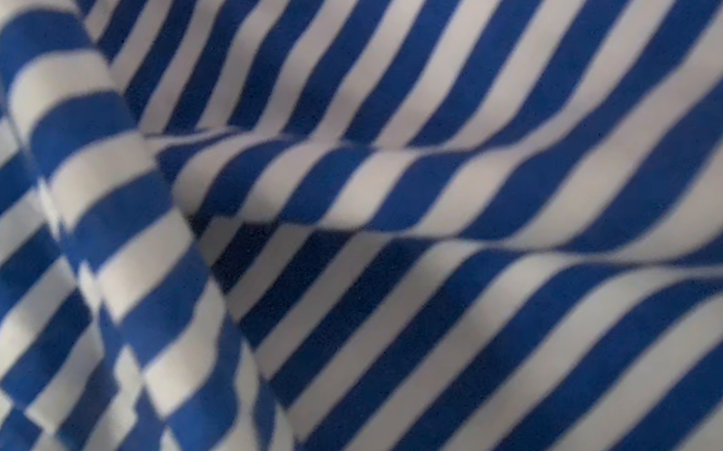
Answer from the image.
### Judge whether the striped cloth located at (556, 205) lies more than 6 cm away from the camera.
Yes

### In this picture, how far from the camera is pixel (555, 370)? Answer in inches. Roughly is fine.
4

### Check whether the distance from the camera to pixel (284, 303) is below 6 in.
Yes

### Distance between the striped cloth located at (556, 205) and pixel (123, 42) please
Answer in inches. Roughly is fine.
3

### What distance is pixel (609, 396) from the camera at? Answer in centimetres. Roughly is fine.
9

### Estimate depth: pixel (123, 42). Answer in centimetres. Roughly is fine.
10

